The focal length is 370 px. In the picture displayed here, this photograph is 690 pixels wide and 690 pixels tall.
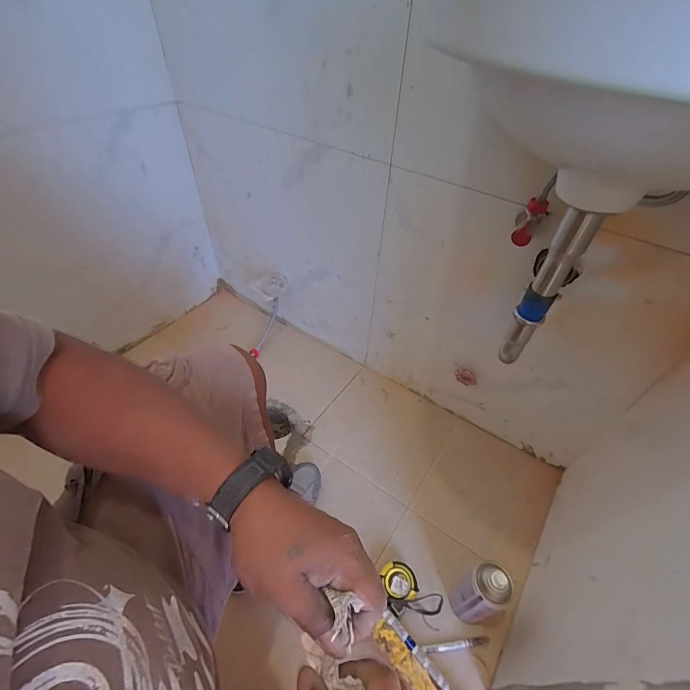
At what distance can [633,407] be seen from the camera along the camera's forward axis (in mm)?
664

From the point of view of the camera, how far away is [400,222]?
0.735m

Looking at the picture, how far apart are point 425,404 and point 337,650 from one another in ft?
2.538

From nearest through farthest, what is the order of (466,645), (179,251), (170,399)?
1. (170,399)
2. (466,645)
3. (179,251)

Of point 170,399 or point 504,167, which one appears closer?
point 170,399

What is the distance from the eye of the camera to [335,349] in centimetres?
110.1

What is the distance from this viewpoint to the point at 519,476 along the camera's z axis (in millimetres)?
853

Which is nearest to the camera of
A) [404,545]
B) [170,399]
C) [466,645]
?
[170,399]

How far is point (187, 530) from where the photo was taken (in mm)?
393

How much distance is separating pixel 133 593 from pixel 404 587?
0.540 m

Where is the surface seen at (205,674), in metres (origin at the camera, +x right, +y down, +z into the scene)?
(-0.100, 0.237, 0.263)

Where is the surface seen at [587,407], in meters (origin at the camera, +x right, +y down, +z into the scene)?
(0.480, 0.125, 0.725)

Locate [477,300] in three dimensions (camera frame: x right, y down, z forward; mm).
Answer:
(269, -91, 744)

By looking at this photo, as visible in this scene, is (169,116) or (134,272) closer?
(169,116)

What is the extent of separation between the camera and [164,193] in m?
0.993

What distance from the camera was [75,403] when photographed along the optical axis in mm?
273

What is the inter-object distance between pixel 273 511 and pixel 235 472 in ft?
0.147

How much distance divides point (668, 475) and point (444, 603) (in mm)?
461

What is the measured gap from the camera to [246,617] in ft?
2.199

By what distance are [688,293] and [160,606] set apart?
2.408 feet

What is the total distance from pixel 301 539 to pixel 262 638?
56.0 cm

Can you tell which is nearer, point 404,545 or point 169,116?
point 404,545

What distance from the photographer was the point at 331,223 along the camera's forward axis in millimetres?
859
